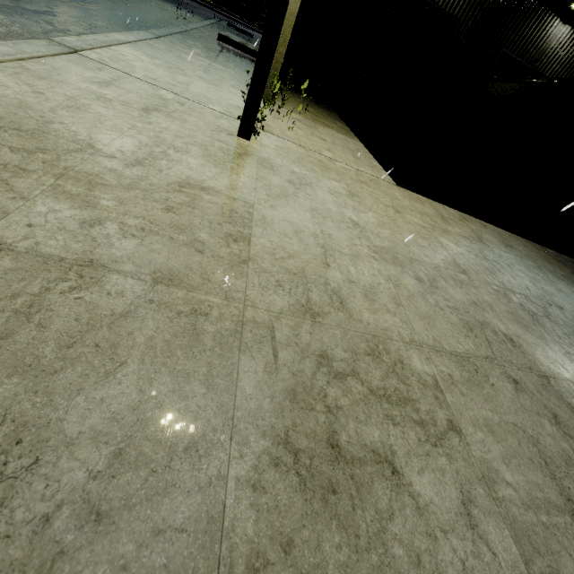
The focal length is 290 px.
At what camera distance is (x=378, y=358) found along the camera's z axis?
172cm

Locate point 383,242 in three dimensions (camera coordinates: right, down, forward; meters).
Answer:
(1.01, -0.47, 3.02)

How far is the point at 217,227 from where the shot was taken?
2.07 metres

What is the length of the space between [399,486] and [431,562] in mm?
238

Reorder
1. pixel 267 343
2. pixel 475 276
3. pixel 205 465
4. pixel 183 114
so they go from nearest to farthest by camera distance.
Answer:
1. pixel 205 465
2. pixel 267 343
3. pixel 475 276
4. pixel 183 114

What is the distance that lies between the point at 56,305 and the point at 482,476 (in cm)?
211

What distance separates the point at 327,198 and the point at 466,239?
2417 millimetres

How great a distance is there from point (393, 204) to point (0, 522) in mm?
4512

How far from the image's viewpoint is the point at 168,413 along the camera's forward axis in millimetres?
1074

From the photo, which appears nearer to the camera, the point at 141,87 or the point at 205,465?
the point at 205,465

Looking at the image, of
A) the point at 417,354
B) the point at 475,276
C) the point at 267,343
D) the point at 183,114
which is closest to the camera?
the point at 267,343

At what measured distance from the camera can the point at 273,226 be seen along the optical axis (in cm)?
239

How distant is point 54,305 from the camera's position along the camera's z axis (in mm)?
1210

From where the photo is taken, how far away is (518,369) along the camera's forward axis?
2215 millimetres

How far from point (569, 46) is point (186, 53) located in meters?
13.9

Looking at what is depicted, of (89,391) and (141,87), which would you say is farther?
(141,87)

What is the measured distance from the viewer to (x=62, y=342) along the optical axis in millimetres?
1116

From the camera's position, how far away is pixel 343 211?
3.23 meters

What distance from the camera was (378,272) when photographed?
250cm

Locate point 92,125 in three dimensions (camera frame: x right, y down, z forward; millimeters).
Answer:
(-1677, -1398, 2479)

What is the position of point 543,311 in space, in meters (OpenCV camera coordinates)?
(2.98, 0.29, 3.33)

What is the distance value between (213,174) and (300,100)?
6818 mm

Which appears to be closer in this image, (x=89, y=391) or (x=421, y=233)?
(x=89, y=391)
